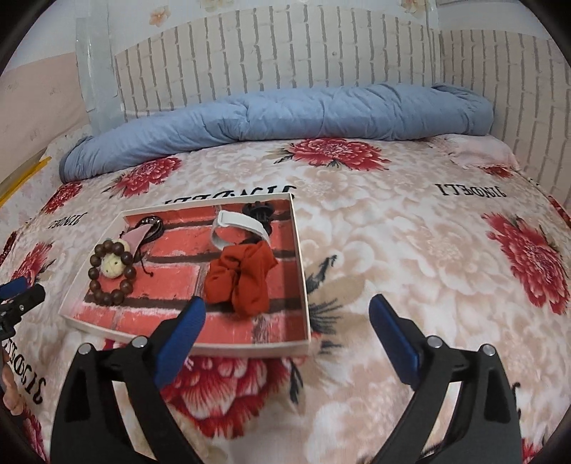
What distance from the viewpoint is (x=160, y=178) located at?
52.7 cm

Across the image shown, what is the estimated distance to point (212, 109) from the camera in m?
0.641

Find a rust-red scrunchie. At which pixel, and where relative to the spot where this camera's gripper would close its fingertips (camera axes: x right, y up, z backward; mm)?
[242, 276], offset (-40, -2, -65)

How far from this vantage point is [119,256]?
0.785ft

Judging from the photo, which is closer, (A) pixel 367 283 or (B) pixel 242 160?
(A) pixel 367 283

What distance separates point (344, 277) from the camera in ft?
0.815

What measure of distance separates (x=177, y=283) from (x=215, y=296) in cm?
8.1

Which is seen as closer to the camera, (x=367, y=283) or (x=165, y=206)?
(x=367, y=283)

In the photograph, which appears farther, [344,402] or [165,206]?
[165,206]

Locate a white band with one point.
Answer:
(237, 222)

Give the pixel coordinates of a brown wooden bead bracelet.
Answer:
[108, 295]

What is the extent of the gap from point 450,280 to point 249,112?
0.698 metres

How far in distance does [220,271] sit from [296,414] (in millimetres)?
160

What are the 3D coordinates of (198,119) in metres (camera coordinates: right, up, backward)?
(-0.293, 0.387, -0.624)

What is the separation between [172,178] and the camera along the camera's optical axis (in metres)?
0.510

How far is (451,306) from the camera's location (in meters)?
0.190

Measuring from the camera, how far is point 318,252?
0.285 meters

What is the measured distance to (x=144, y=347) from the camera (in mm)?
64

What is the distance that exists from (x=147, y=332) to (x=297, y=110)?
690 millimetres

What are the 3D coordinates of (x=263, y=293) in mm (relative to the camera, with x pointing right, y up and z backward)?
(-21, -55, -198)
